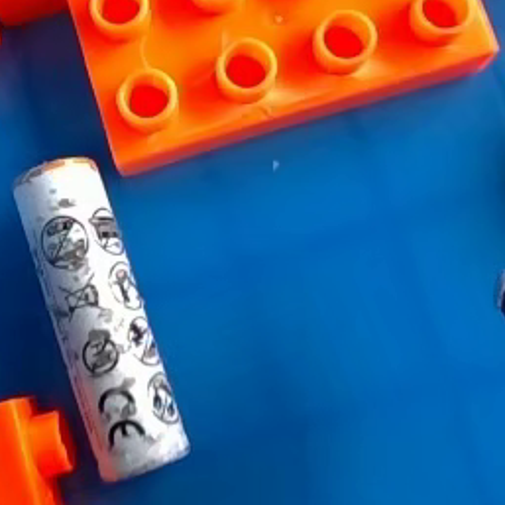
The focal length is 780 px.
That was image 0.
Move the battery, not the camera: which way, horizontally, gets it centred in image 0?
right
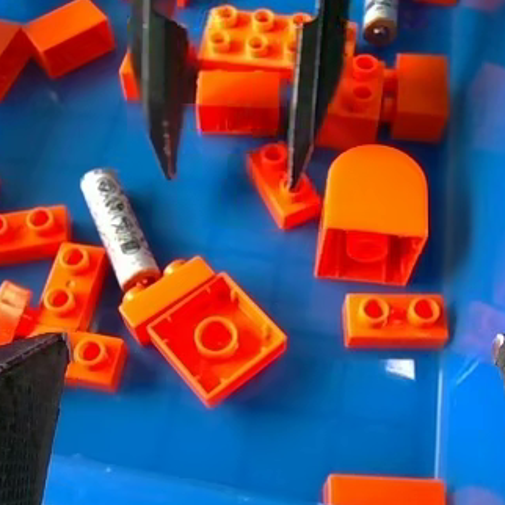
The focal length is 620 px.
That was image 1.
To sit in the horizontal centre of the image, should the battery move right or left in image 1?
right
